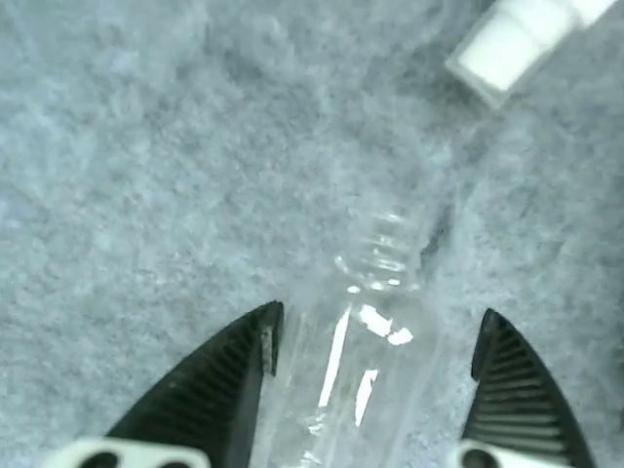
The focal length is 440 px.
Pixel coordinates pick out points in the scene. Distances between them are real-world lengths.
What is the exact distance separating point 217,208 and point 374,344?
0.063 m

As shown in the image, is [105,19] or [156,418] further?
[105,19]

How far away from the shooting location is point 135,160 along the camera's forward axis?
0.409 feet

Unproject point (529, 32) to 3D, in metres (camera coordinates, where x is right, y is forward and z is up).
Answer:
(0.046, 0.098, 0.045)

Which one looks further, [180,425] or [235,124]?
[235,124]

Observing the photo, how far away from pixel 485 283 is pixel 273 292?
0.215 feet

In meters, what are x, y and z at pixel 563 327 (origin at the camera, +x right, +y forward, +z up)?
(0.076, 0.141, -0.029)

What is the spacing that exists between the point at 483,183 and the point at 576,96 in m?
0.032

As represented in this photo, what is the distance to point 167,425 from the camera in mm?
80

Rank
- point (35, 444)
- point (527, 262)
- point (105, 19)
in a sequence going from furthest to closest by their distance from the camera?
point (35, 444) → point (527, 262) → point (105, 19)

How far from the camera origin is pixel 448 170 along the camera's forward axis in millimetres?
124

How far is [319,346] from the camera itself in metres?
0.137

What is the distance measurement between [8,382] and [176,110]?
115 millimetres

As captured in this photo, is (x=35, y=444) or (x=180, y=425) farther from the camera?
(x=35, y=444)

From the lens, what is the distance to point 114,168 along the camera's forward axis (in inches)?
4.94

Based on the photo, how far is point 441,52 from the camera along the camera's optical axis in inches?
4.51

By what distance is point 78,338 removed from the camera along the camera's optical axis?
146 mm

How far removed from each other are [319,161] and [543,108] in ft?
0.203

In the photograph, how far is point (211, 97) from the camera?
11.9cm

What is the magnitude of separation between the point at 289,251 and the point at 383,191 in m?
0.034

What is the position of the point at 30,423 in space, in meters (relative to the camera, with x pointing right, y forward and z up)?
(-0.106, 0.159, -0.069)

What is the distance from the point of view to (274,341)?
0.111 m

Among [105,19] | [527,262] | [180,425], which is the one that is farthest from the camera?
[527,262]
